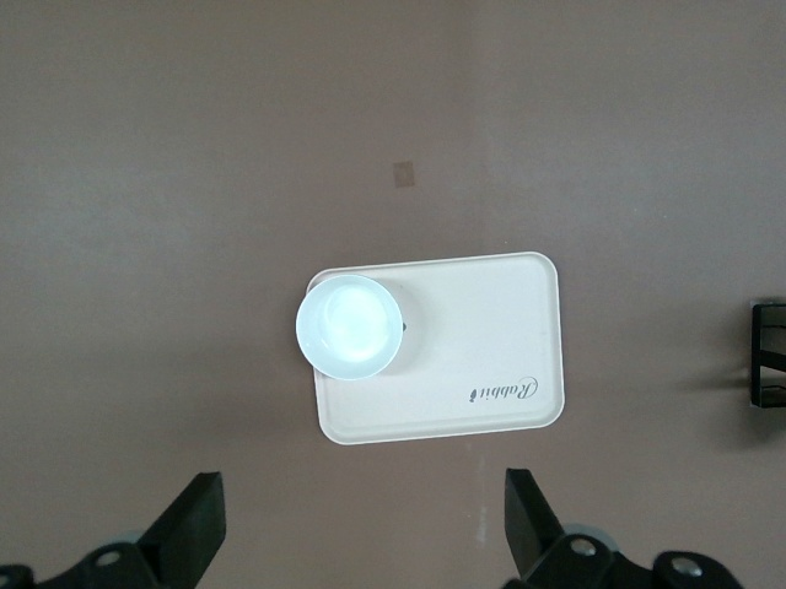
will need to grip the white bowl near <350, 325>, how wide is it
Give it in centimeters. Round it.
Around 12 centimeters
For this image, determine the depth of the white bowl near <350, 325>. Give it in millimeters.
Around 565 millimeters
